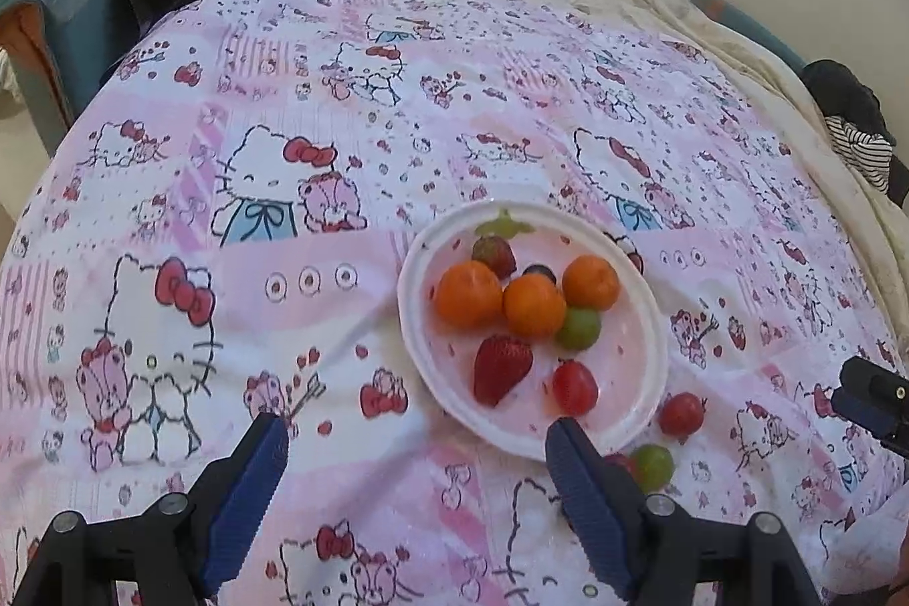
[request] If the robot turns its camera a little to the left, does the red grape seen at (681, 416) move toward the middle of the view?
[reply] No
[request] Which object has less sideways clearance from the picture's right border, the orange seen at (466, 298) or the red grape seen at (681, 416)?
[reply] The red grape
